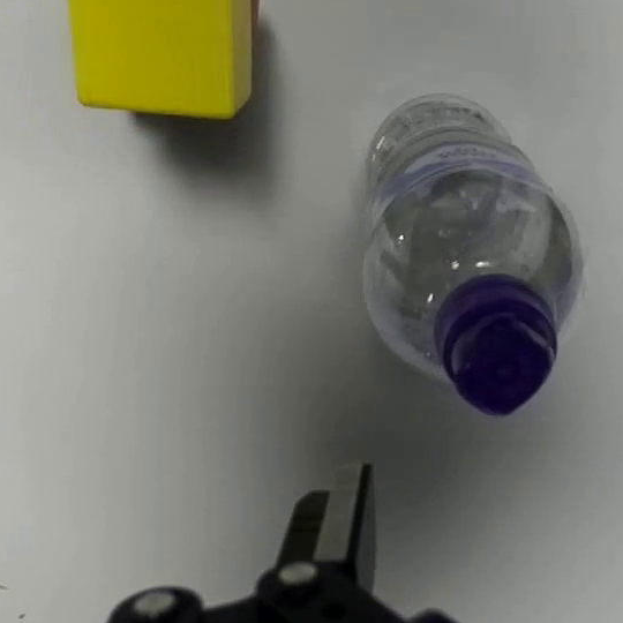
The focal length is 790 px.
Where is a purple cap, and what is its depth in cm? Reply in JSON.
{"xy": [494, 321], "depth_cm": 19.8}
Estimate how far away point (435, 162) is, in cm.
25.9
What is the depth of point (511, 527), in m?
0.532
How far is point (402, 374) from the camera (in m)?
0.472
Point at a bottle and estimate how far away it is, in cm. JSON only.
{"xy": [473, 265], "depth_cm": 23.0}
